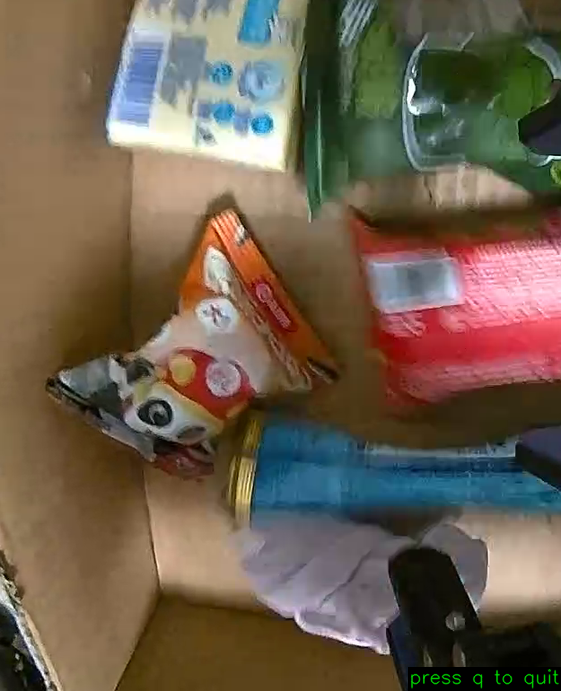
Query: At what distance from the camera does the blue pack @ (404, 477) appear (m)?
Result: From where the picture was taken, the blue pack @ (404, 477) is about 0.196 m away.
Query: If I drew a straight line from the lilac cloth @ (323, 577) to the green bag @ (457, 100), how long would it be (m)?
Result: The distance separating the lilac cloth @ (323, 577) and the green bag @ (457, 100) is roughly 0.178 m.
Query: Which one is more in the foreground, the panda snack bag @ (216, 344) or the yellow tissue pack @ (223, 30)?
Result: Of the panda snack bag @ (216, 344) and the yellow tissue pack @ (223, 30), the lower depth value goes to the yellow tissue pack.
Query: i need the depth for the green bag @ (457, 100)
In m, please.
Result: In camera coordinates, the green bag @ (457, 100) has a depth of 0.141 m.
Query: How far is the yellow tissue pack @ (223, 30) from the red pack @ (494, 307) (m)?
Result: A straight line from the yellow tissue pack @ (223, 30) to the red pack @ (494, 307) would be 0.127 m long.
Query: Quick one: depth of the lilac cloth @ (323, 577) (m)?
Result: The camera sees the lilac cloth @ (323, 577) at a depth of 0.208 m.
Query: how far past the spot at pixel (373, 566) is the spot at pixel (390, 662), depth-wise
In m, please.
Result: From the viewpoint, the spot at pixel (390, 662) is farther than the spot at pixel (373, 566) by approximately 0.033 m.
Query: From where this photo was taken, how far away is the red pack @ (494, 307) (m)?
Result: The camera is separated from the red pack @ (494, 307) by 0.179 m.
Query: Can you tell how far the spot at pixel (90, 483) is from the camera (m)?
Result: Along the camera's viewing axis, the spot at pixel (90, 483) is 0.200 m out.
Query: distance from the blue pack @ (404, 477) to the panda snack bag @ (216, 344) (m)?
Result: The straight-line distance between the blue pack @ (404, 477) and the panda snack bag @ (216, 344) is 0.083 m.
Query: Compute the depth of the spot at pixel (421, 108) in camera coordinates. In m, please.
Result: Measured from the camera, the spot at pixel (421, 108) is 0.144 m away.
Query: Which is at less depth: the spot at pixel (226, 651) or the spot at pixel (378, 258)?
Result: Comparing the spot at pixel (226, 651) and the spot at pixel (378, 258), the smaller distance from the camera belongs to the spot at pixel (378, 258).
